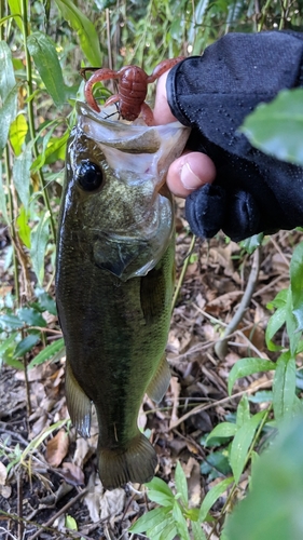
Query: Camera-to-green leaf at <40, 245> range?
Result: Approximately 64.1 cm
